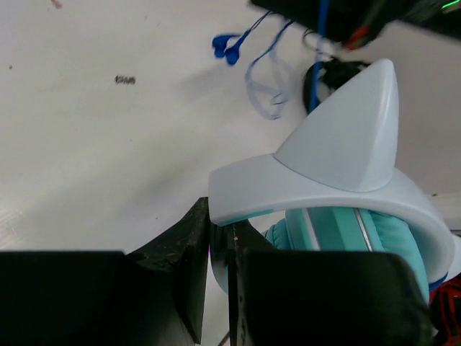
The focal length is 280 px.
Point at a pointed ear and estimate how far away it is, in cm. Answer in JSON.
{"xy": [343, 148], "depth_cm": 10.3}
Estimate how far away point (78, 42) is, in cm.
36.0
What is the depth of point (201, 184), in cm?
43.4
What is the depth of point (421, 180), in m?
0.766
